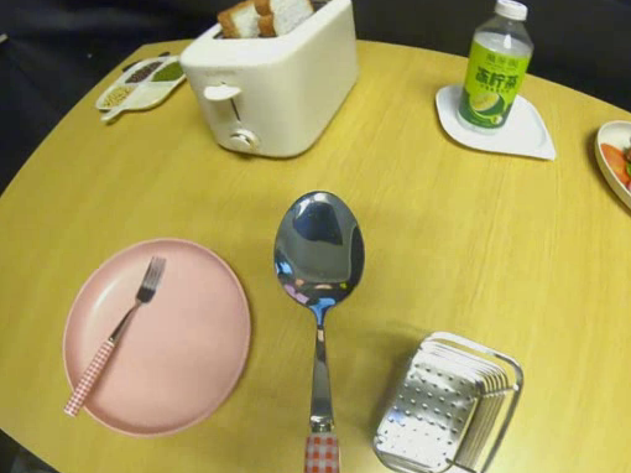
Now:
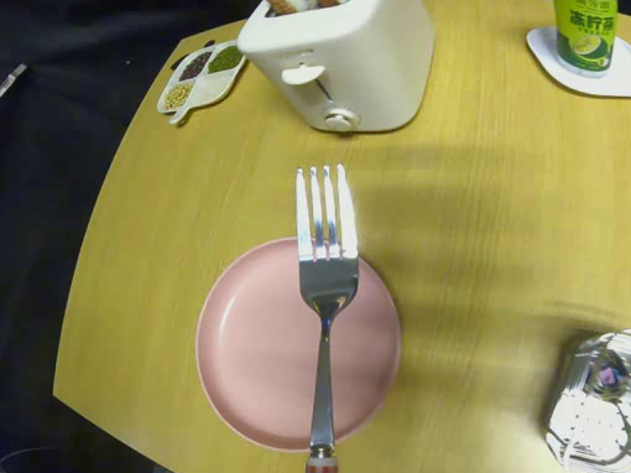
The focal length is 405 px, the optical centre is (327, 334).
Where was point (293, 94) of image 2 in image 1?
[210, 111]
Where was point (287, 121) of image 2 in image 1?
[201, 136]
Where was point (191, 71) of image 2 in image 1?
[138, 76]
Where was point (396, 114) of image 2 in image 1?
[292, 143]
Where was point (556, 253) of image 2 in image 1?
[402, 280]
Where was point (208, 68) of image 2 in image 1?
[153, 77]
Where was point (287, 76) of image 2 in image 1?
[208, 92]
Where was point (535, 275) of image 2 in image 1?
[380, 298]
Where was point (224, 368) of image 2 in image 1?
[87, 352]
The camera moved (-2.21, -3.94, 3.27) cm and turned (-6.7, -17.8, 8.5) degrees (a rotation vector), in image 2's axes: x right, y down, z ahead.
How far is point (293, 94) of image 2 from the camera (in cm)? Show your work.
Match in image 1: (210, 111)
Lens distortion: too large to triangulate
Depth by eye ≈ 31.2 cm
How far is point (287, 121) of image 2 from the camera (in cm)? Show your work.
Match in image 1: (201, 136)
Lens distortion: too large to triangulate
Depth by eye ≈ 41.6 cm
